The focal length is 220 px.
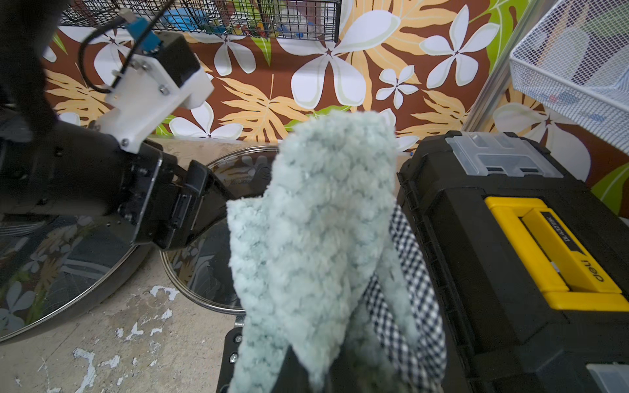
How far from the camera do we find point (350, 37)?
0.471 meters

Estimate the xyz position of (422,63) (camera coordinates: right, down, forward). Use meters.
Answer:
(0.245, -0.277, 0.495)

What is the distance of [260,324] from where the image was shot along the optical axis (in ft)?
0.269

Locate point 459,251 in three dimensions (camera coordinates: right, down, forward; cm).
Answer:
(17.4, 6.2, 26.2)

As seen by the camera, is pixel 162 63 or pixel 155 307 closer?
pixel 162 63

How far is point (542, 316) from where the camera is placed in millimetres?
189

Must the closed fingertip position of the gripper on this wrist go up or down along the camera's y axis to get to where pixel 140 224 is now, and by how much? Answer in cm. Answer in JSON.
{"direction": "up", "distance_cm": 3.2}

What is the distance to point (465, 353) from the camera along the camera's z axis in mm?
236

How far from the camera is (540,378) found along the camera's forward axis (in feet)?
0.550

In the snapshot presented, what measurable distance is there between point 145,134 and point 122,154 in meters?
0.021

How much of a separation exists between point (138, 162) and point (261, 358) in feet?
0.518

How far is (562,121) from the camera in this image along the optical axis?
365 mm

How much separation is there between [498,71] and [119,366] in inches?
32.98

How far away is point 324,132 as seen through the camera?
0.062 meters

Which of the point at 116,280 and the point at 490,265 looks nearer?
the point at 490,265

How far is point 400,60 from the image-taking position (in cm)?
49.4

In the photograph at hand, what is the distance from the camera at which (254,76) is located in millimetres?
544

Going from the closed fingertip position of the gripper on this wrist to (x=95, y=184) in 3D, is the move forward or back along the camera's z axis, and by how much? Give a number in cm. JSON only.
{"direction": "forward", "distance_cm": 4.7}

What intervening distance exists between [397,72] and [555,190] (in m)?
0.367

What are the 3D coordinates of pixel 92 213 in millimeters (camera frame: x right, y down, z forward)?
(-150, 11, 149)

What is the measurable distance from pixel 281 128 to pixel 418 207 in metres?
0.437

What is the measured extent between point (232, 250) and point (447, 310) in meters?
0.282

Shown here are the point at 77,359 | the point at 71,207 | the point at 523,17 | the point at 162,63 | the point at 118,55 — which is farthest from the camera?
the point at 118,55

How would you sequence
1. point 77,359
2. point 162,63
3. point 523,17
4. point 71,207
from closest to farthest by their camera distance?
point 71,207, point 162,63, point 77,359, point 523,17

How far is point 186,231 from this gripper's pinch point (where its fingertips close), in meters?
0.129

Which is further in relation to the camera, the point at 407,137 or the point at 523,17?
the point at 407,137

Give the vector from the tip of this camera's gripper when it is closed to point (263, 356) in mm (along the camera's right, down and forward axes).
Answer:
(-17, 0, -20)
